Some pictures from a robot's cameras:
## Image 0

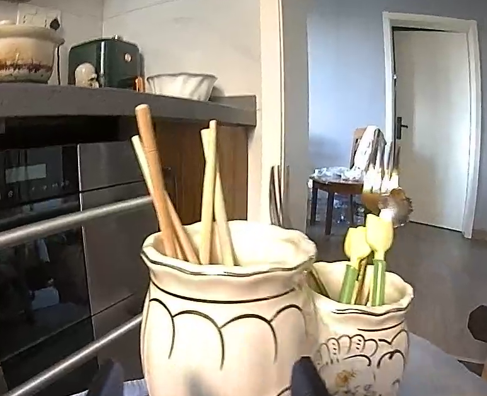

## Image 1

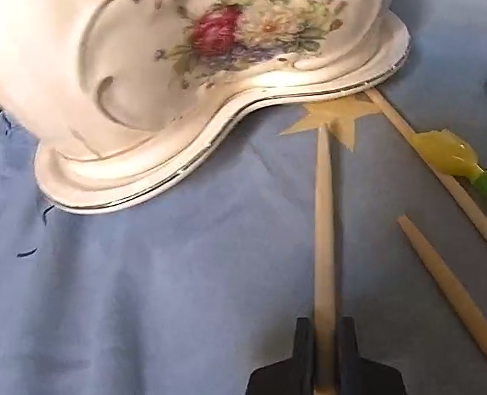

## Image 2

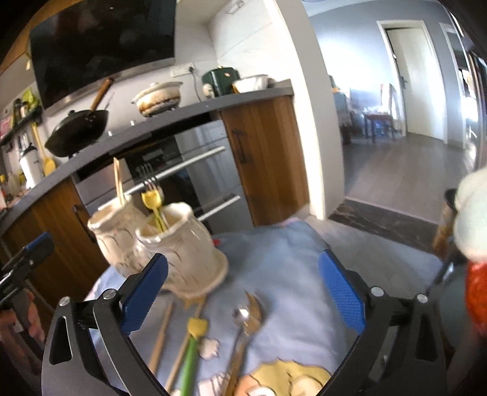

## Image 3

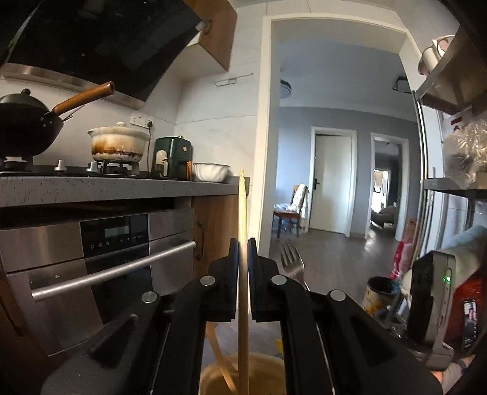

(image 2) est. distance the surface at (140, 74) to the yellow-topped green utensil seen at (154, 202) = 1166 mm
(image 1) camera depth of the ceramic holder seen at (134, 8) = 111 mm
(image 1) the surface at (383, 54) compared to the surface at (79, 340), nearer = The surface at (79, 340)
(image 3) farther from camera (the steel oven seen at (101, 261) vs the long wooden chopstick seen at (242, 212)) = The steel oven
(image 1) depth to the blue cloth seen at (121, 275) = 156 mm
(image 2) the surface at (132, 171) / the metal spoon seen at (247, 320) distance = 568 mm
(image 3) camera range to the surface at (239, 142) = 1037 mm
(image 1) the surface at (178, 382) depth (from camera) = 126 mm
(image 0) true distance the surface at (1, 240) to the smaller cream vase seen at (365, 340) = 408 mm
